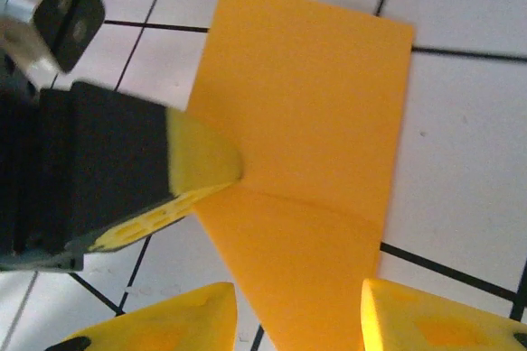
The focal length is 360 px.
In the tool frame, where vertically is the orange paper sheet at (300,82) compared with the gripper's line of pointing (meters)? 0.032 m up
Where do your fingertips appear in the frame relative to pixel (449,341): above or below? above
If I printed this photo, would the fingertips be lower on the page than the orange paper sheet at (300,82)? yes
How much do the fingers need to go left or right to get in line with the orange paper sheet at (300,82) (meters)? 0.003 m to the right
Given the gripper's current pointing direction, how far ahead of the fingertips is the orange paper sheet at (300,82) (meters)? 0.108 m
